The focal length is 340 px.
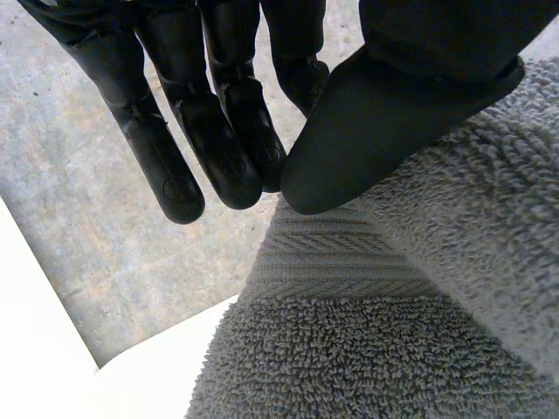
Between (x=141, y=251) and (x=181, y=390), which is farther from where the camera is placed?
(x=141, y=251)

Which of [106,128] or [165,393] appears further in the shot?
[106,128]

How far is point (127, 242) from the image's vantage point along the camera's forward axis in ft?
2.010

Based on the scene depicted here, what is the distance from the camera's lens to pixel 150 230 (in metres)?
0.618

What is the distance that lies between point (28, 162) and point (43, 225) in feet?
0.359

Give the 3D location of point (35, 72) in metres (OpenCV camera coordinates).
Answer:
(-0.410, -0.234, 0.568)

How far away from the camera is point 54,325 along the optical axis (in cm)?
54.8

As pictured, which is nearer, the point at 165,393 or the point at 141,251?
the point at 165,393

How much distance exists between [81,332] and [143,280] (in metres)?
0.138

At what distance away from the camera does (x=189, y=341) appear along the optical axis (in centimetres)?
53.7

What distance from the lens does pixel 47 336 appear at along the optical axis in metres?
0.521

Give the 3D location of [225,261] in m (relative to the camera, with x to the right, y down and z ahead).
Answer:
(-0.103, 0.092, 0.645)

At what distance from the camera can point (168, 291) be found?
0.630 metres

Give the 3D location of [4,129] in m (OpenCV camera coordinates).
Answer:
(-0.460, -0.138, 0.567)

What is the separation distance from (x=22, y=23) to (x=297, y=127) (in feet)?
1.606

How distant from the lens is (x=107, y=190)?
0.601 meters

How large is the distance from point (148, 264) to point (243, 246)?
0.174 meters

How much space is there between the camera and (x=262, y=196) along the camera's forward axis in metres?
0.650

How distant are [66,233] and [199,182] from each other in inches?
9.69

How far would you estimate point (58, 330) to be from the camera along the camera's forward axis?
21.63 inches

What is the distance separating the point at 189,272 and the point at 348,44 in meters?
0.533
